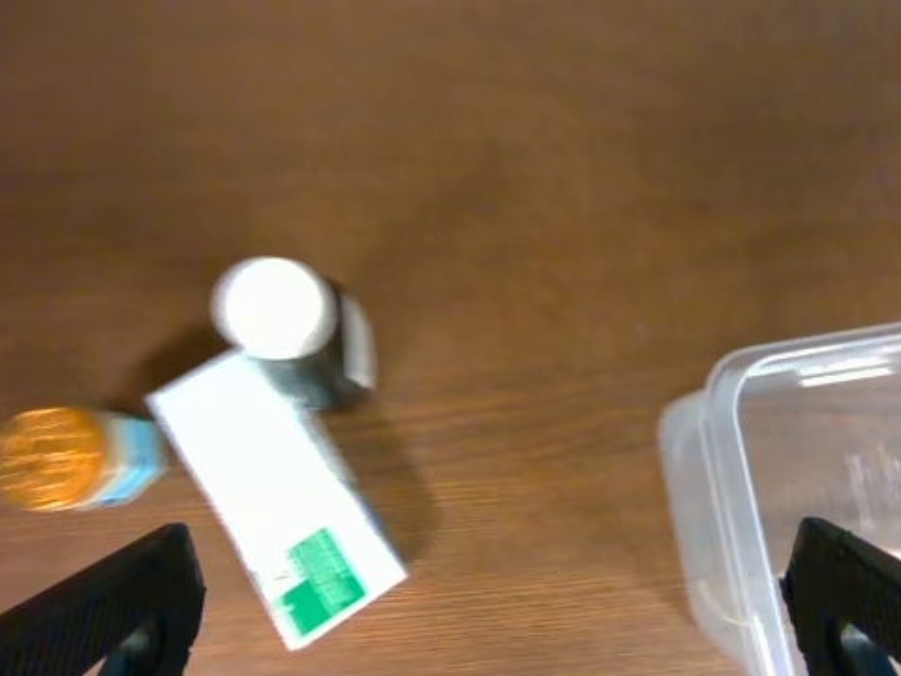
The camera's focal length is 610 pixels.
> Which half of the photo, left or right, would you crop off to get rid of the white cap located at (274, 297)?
left
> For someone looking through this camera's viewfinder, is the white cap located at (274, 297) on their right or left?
left
